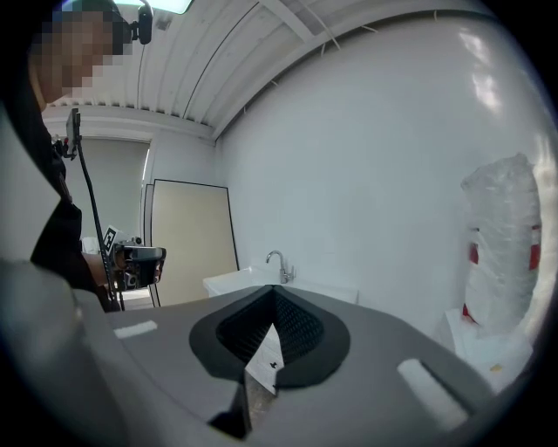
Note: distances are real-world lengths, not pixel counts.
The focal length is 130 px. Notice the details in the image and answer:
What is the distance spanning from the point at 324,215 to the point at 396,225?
40.6 centimetres

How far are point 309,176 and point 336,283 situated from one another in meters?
0.721

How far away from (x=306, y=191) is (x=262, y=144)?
2.391ft

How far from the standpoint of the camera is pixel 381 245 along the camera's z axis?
1.847 feet

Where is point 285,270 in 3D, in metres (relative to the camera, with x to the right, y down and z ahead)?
(0.078, 0.418, 1.008)

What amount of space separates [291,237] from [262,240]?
337 mm

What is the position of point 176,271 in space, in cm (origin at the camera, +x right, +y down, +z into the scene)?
(-96.2, 52.4, 104.6)

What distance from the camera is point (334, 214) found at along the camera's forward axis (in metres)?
0.752

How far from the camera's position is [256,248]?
127.2cm

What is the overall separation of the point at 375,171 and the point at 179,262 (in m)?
1.711

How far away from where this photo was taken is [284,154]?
102.7 cm

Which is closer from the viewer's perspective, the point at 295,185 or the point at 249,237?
the point at 295,185

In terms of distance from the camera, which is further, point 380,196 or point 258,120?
point 258,120

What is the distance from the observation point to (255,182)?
1.284m

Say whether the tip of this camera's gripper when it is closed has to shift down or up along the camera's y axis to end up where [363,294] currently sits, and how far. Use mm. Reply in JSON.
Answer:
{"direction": "down", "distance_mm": 384}

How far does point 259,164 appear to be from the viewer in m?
1.249

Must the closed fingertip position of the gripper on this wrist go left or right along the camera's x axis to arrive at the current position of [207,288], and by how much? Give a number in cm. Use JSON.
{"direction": "left", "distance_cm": 55.1}

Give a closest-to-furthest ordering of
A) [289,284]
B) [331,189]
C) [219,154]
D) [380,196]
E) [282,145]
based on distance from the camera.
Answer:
[380,196] → [331,189] → [289,284] → [282,145] → [219,154]

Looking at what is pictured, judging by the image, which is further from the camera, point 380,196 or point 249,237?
point 249,237

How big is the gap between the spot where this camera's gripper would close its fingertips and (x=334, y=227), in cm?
73.9

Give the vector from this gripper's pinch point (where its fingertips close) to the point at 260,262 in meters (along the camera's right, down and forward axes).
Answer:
(-0.144, 0.379, 1.130)

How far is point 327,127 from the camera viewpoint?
0.759m

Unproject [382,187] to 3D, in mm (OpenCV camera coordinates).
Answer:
(550, -159, 561)

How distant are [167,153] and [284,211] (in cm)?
191.1

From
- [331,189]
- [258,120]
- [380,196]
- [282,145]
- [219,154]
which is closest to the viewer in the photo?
[380,196]

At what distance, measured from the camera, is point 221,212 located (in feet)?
5.178

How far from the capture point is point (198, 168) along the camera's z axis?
177.8 centimetres
